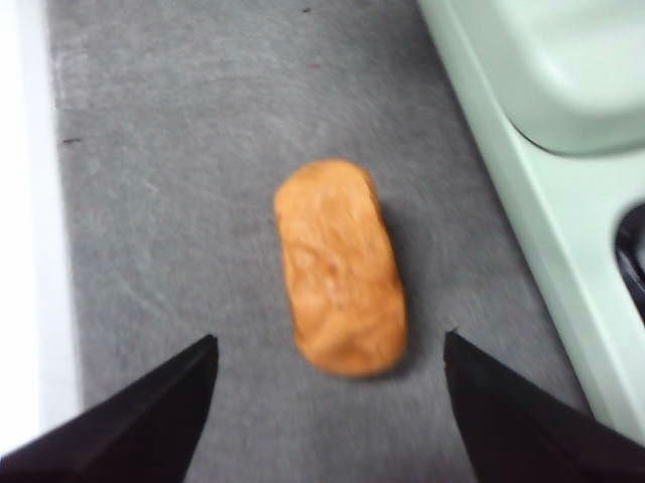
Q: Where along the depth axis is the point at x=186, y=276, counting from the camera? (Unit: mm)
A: ~223 millimetres
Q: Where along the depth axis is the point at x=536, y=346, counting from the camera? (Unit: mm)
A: ~221 millimetres
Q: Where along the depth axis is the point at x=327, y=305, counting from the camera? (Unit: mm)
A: ~179 millimetres
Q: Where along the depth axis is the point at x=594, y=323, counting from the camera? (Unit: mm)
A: ~173 millimetres
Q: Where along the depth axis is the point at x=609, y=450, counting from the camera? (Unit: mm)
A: ~70 millimetres
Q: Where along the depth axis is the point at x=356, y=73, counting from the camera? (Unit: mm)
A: ~274 millimetres
